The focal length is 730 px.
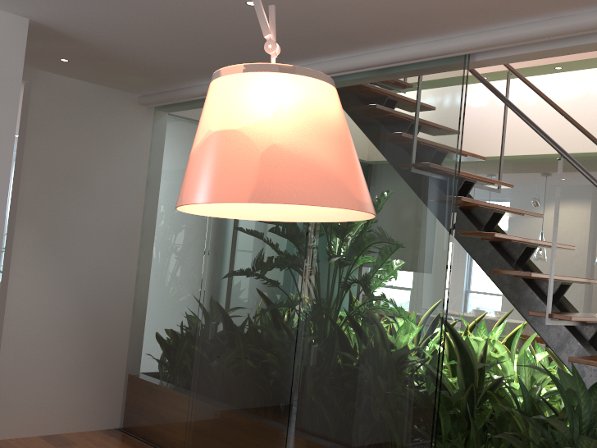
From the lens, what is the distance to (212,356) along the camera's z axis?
436 centimetres

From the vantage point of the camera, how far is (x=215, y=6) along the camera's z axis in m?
3.10

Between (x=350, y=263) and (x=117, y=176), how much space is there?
217 centimetres

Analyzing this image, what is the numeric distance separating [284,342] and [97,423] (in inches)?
73.7

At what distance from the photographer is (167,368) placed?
477 centimetres

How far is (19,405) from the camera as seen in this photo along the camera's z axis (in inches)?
184

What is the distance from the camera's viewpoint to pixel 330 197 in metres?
1.14

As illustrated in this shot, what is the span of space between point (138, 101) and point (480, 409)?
3120 mm

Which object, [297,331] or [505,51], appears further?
[297,331]

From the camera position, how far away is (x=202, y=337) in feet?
14.7

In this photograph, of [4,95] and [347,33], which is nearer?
[347,33]

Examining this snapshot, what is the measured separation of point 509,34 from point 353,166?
200cm

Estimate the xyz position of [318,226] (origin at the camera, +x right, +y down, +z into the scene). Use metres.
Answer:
(0.11, 0.02, 3.80)

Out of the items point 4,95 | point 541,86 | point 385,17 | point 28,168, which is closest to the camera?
point 385,17

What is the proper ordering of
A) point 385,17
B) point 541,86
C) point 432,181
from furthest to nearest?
point 541,86
point 432,181
point 385,17

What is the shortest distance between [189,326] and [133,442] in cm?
90

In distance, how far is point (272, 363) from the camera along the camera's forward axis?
13.0 feet

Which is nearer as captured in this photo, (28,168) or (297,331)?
(297,331)

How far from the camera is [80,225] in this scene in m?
4.90

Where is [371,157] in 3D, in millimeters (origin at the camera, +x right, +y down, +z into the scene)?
(358, -329, 3576)

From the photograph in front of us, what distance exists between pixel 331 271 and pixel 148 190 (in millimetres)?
1988

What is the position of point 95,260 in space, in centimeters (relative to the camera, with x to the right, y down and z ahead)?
(-138, 25, 498)

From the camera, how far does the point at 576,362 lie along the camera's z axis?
9.69 ft
